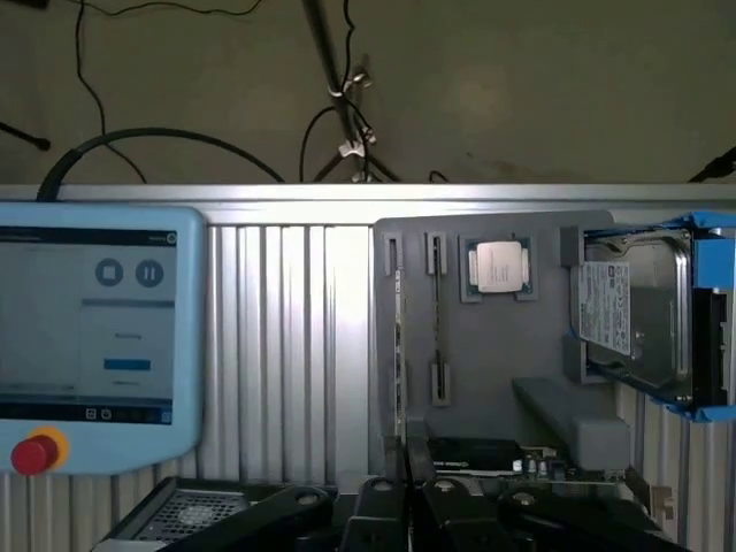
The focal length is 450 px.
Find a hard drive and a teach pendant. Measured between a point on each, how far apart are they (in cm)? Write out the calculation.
Hard drive: pixel (638, 309), depth ≈ 28.6 cm
Teach pendant: pixel (99, 334), depth ≈ 38.0 cm
Gap across the image ≈ 40.1 cm
Depth gap = 38.0 - 28.6 = 9.4 cm
Distance = sqrt(gap across the image^2 + depth gap^2) = sqrt(40.1^2 + 9.4^2) = 41.2 cm
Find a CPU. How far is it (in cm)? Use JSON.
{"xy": [500, 266], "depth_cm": 38.0}
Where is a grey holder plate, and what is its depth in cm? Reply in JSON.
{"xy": [483, 368], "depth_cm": 39.7}
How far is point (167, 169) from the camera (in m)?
1.262
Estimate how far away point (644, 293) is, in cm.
27.9
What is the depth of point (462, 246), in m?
0.383
